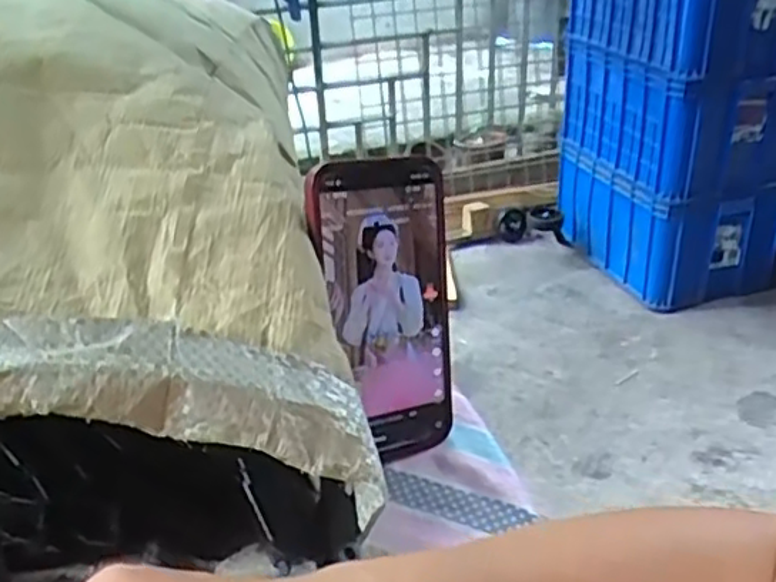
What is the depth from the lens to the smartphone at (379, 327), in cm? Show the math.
Edges: (372, 158), (390, 463)
True size across the view ≈ 16.1 cm
Size in the image = √((390 - 372)² + (463 - 158)²) = 306 px
Focal length ≈ 800 px
Depth = focal length · true size / size in the image = 800 · 16.1 / 306 = 42.1 cm
